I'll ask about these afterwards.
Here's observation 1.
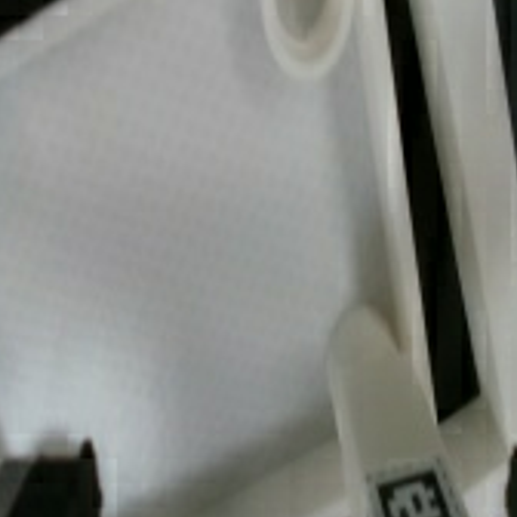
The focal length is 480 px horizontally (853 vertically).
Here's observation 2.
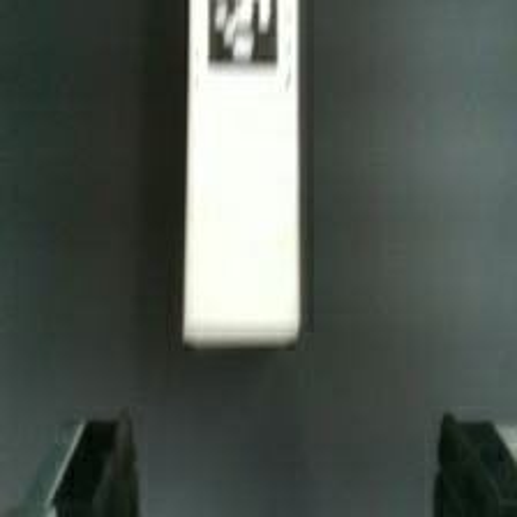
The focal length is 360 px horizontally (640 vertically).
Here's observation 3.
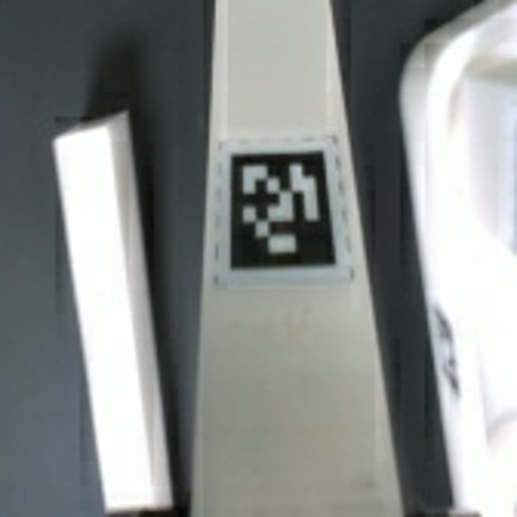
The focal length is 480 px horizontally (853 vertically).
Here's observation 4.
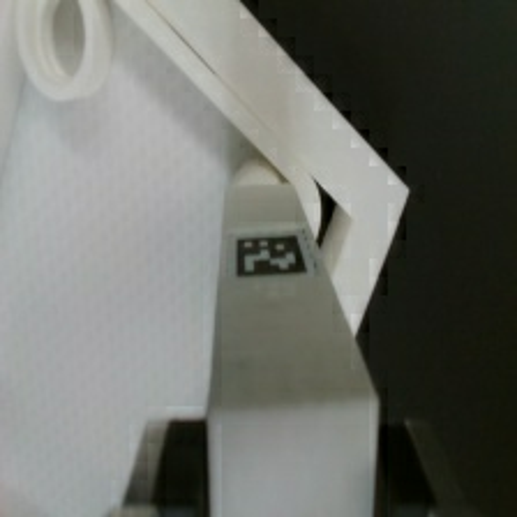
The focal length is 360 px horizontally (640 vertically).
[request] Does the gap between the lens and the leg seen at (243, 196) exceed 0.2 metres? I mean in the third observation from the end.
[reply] No
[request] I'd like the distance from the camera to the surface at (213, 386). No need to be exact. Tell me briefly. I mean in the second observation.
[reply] Roughly 0.12 metres.
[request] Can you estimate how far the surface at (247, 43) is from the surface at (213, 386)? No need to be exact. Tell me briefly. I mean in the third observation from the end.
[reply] I get 0.06 metres.
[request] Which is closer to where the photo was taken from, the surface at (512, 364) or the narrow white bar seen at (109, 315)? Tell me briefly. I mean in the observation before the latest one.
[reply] The narrow white bar seen at (109, 315) is closer.
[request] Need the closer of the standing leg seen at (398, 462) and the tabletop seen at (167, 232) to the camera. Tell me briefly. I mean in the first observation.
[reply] The standing leg is the nearer one.
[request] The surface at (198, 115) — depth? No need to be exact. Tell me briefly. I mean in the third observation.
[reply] Looks like 0.22 metres.
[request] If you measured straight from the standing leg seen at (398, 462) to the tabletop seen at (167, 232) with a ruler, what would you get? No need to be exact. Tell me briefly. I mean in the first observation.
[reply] I get 0.11 metres.
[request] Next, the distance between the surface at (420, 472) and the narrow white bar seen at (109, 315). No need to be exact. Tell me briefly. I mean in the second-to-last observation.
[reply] About 0.16 metres, straight-line.
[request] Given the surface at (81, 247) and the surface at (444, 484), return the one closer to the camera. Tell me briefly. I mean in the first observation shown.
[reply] The surface at (444, 484).
